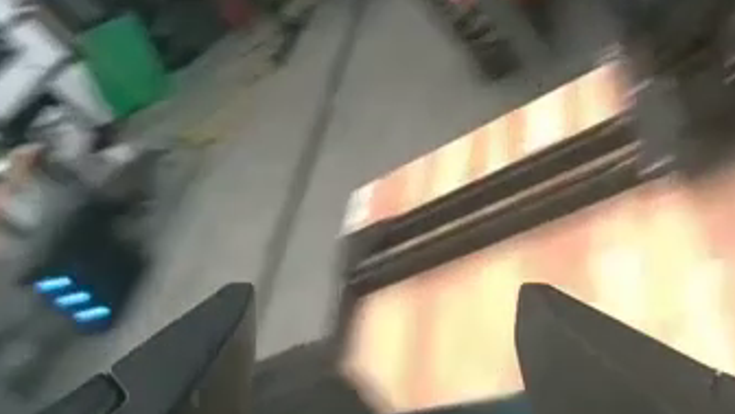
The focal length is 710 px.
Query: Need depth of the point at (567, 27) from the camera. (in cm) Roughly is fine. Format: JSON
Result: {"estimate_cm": 238}
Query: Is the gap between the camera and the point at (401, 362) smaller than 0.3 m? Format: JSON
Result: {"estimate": false}
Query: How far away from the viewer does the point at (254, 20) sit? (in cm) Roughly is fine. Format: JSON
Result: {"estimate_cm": 497}
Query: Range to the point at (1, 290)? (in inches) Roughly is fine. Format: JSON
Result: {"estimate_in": 139}
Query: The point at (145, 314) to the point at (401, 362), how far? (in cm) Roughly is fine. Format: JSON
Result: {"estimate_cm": 308}
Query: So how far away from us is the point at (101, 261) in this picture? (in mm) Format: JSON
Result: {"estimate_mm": 3635}
